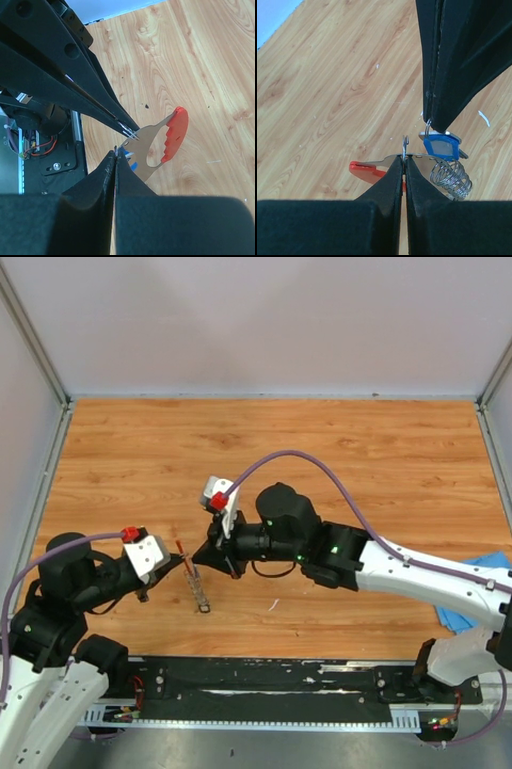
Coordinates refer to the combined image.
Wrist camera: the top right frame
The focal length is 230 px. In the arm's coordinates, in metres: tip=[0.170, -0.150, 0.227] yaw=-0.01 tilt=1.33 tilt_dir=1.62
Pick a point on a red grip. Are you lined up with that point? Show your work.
Red grip: at (366, 170)
Spot straight below the gripper: (440, 205)
Gap right in the picture: about -0.033 m
Gap up in the picture: about -0.002 m
Picture right, in the arm's axes = (cos(yaw), sin(yaw)) = (cos(-0.01), sin(-0.01)) = (1.000, -0.010)
Picture up, in the arm's axes = (-sin(yaw), cos(yaw)) = (0.010, 1.000)
Move = gap right * picture right + gap up * picture up = -0.033 * (1.000, -0.010) + (-0.002) * (0.010, 1.000) = (-0.033, -0.002) m
Goal = tip + move = (0.170, -0.150) + (-0.033, -0.002) = (0.137, -0.152) m
Length of the move = sqrt((-0.033)^2 + (-0.002)^2) = 0.033 m
Lined up (within 0.02 m)? 0.033 >= 0.02, so no
